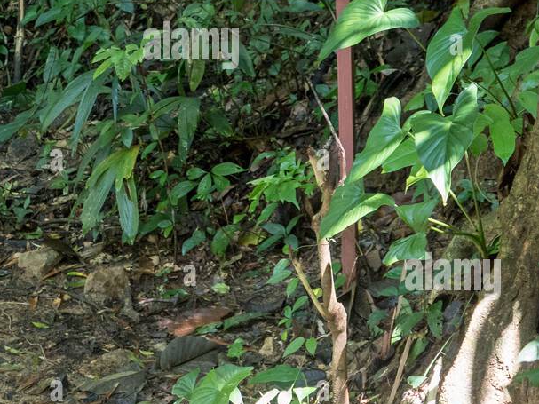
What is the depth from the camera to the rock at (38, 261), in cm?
457.4
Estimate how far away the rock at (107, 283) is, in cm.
432.8
